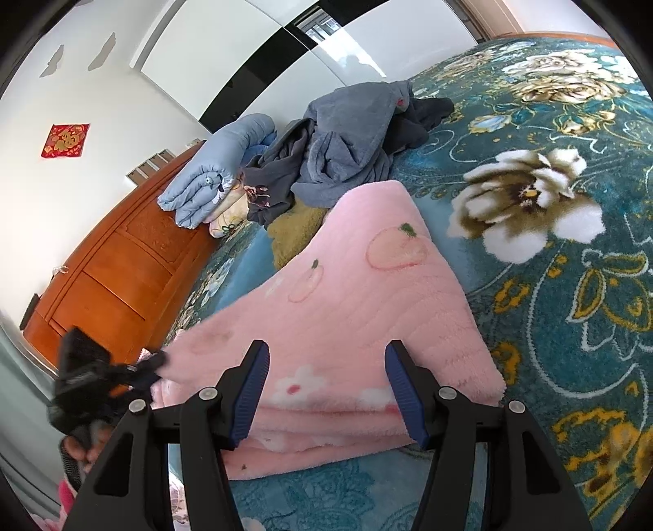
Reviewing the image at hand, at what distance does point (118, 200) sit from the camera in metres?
1.014

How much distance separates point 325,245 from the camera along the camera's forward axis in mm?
220

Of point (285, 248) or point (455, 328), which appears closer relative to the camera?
point (455, 328)

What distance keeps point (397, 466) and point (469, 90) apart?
0.674 m

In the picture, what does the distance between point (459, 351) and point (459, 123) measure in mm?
404

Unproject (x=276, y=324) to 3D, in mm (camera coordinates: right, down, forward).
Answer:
(-40, 35, 202)

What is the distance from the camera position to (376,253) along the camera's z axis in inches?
6.44

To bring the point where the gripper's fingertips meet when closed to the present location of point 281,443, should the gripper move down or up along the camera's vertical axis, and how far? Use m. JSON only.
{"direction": "down", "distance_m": 0.080}

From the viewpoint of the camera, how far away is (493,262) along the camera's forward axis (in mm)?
151

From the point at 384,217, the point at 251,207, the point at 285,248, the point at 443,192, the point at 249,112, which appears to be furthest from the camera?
the point at 249,112

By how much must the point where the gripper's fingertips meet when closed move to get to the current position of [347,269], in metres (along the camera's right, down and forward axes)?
(0.014, -0.045, 0.049)

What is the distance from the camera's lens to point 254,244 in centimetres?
71.7

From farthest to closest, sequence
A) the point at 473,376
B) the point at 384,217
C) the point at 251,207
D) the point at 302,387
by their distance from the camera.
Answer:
the point at 251,207, the point at 384,217, the point at 302,387, the point at 473,376

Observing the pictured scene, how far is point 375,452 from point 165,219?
4.386 feet

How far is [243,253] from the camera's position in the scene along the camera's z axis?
0.748 m

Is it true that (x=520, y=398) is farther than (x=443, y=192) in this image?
No

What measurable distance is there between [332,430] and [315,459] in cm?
4.1

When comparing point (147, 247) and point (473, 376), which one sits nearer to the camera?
point (473, 376)

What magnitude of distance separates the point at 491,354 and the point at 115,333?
1.132 m

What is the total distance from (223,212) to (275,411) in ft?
3.832

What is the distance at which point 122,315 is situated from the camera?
774 mm

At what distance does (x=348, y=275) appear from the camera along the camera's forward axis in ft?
0.570

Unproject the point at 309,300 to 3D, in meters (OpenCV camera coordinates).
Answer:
(-0.012, 0.014, 0.191)

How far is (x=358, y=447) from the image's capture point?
128 millimetres

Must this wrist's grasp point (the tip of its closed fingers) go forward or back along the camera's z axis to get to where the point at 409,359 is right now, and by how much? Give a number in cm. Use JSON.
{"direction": "back", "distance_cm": 3.3}

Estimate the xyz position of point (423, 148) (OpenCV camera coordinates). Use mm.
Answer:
(161, -219, 349)

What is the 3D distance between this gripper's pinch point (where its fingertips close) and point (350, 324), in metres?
0.026
